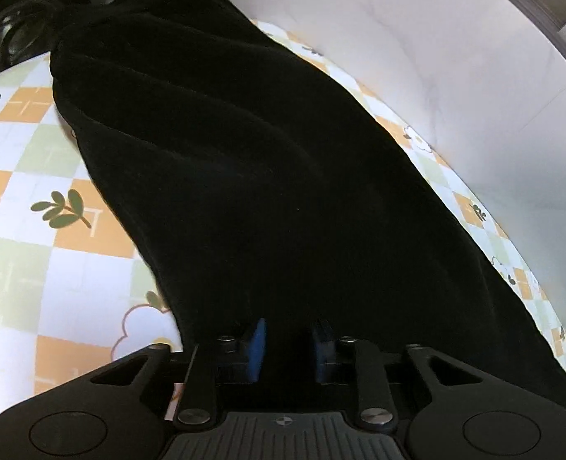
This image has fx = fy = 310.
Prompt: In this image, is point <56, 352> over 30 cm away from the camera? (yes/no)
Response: no

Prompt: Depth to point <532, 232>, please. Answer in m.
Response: approx. 0.465 m

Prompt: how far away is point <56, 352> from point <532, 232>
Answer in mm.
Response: approx. 713 mm

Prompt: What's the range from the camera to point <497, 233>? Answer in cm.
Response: approx. 47.6 cm

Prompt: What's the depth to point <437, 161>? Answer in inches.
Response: approx. 19.7 in

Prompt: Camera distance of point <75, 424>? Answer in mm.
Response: approx. 45 mm

